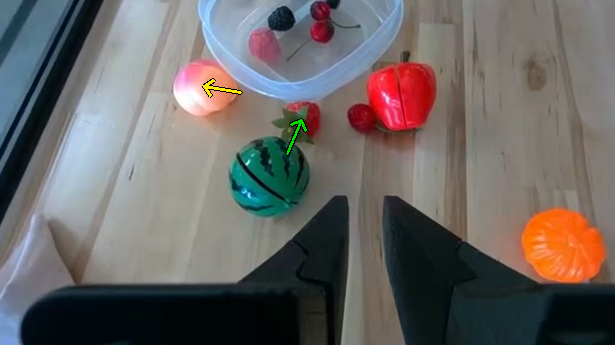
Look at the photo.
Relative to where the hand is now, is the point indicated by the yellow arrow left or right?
left

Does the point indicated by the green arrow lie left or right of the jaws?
left

